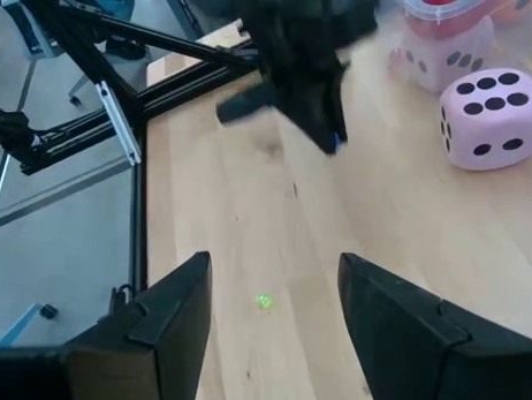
In the pointing direction, the distance still to close between the jaws and the pink die located at [493, 110] is 276 mm.
In the gripper's frame, the pink die located at [493, 110] sits relative to its pointing line, up or down, at 15 mm up.
The TCP must translate sideways to align with the pink die located at [493, 110], by 232 mm to the right.
